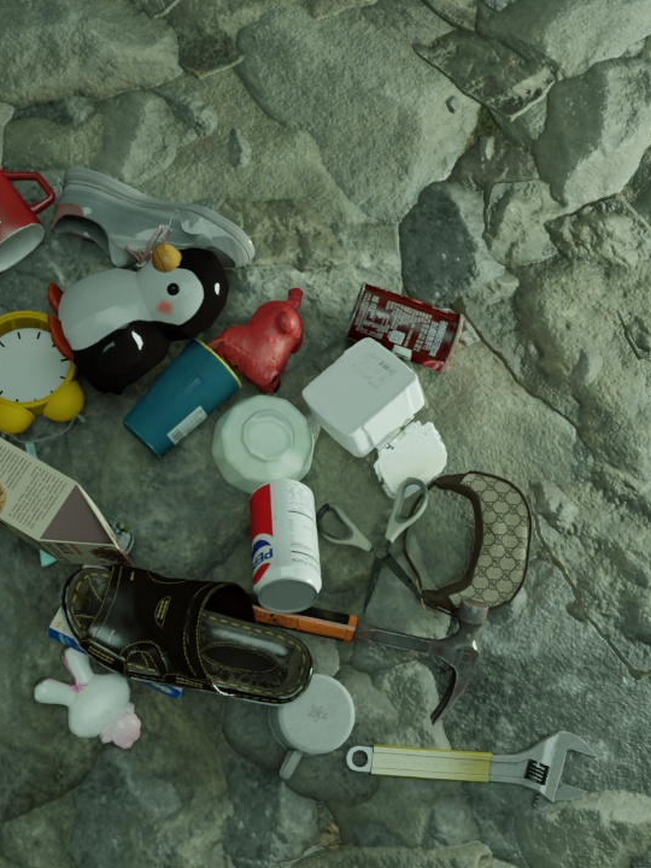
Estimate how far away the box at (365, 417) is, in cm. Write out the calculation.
Edges: (338, 357), (441, 473)
Physical span parallel to the image plane ≈ 17.4 cm
Apparent span = √((441 − 338)² + (473 − 357)²) = 155 px
Focal length ≈ 1110 px
Depth = focal length × physical span / apparent span = 1110 × 17.4 / 155 = 124.6 cm
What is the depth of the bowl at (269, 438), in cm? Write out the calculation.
Edges: (212, 444), (314, 444)
Physical span parallel to the image plane ≈ 11.3 cm
Apparent span = 314 − 212 = 102 px
Depth = focal length × physical span / apparent span = 1110 × 11.3 / 102 = 123.0 cm
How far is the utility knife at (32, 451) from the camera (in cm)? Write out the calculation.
Edges: (28, 441), (48, 565)
Physical span parallel to the image plane ≈ 13.7 cm
Apparent span = √((48 − 28)² + (565 − 441)²) = 126 px
Depth = focal length × physical span / apparent span = 1110 × 13.7 / 126 = 120.7 cm
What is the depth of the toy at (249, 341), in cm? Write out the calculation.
Edges: (301, 289), (228, 365)
Physical span parallel to the image plane ≈ 11.9 cm
Apparent span = √((301 − 228)² + (365 − 289)²) = 105 px
Depth = focal length × physical span / apparent span = 1110 × 11.9 / 105 = 125.8 cm
